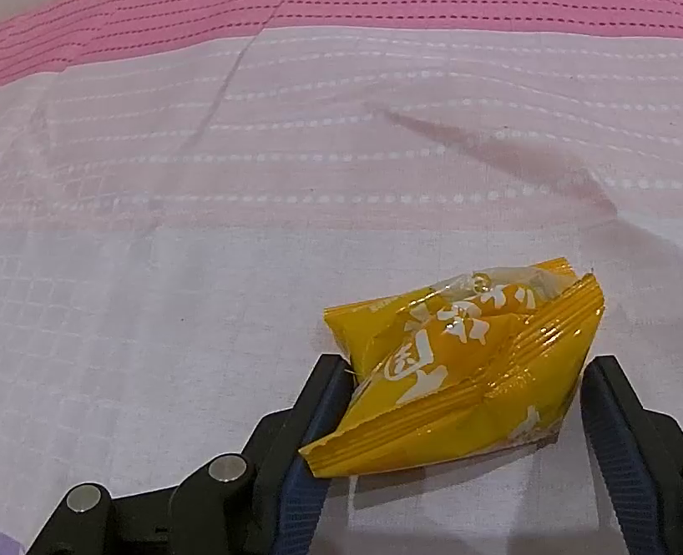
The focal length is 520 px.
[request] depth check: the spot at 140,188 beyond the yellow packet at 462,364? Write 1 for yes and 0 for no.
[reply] 1
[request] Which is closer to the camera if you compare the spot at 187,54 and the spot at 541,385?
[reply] spot at 541,385
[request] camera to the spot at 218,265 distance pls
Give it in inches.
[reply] 6.2
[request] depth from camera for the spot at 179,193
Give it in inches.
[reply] 7.2
